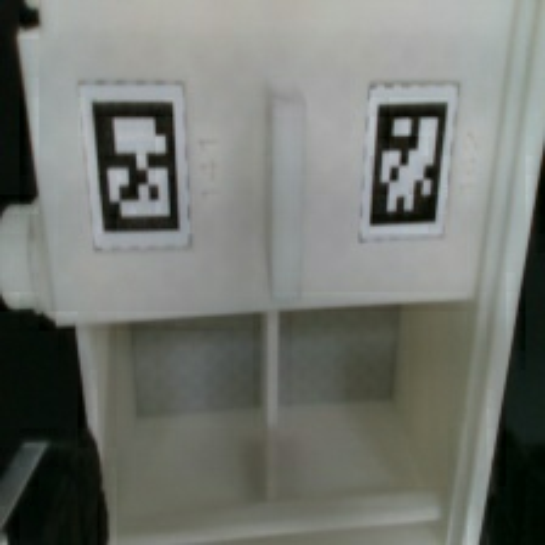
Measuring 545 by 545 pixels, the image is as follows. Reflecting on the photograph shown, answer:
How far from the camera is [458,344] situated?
13.7 centimetres

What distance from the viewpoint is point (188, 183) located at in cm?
10.5

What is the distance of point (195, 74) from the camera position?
0.099 m

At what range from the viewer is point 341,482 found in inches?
6.43

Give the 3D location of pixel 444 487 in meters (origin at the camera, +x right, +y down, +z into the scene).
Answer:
(0.063, 0.047, 0.145)

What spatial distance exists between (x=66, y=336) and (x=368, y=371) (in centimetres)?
14.0

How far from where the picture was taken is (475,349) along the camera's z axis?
128mm

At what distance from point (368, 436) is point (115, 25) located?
0.464 ft

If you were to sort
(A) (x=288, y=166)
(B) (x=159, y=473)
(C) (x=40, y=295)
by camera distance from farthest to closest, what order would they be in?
(B) (x=159, y=473)
(C) (x=40, y=295)
(A) (x=288, y=166)

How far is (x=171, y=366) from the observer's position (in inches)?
7.09

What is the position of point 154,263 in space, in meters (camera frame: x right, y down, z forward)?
(-0.034, -0.001, 0.109)

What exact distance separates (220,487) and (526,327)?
0.156 metres

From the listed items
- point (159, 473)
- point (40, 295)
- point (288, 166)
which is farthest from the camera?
point (159, 473)

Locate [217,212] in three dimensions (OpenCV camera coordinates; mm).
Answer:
(-16, -9, 107)

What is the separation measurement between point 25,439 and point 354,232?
164 mm

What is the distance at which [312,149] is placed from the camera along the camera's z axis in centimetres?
10.6

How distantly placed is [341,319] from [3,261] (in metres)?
0.133

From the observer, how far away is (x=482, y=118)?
109 millimetres

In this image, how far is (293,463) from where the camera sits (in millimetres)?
169

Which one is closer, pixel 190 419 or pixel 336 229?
pixel 336 229

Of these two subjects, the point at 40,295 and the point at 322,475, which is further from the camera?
the point at 322,475

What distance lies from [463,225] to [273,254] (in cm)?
6.0

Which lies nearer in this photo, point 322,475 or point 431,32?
point 431,32
